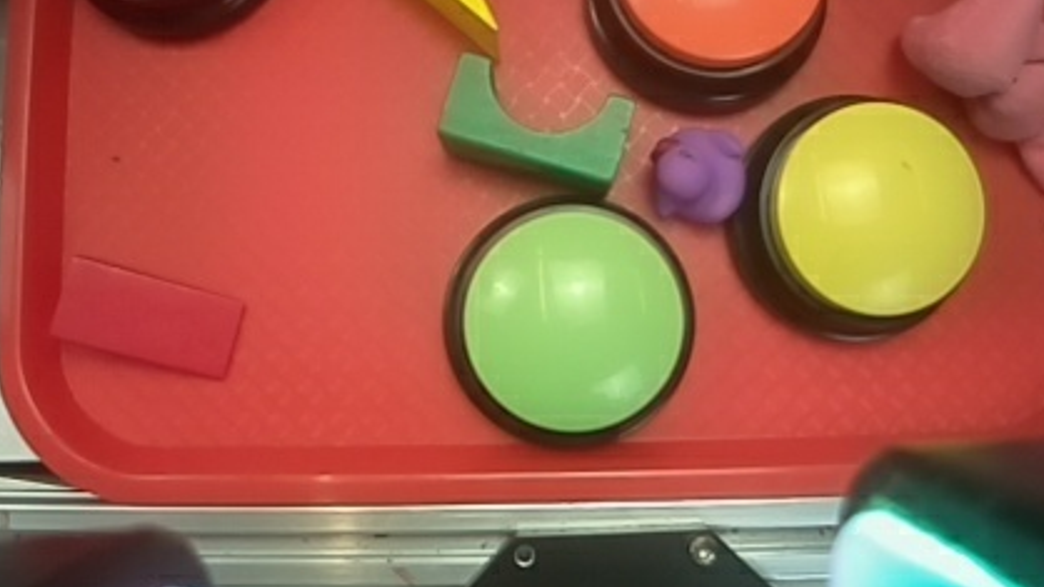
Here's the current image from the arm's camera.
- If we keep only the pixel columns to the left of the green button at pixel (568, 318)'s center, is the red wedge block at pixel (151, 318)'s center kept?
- yes
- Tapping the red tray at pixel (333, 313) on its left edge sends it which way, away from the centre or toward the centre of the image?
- toward the centre
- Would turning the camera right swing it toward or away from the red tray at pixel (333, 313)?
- away from
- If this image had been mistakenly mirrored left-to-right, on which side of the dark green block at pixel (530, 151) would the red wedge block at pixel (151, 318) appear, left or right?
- right
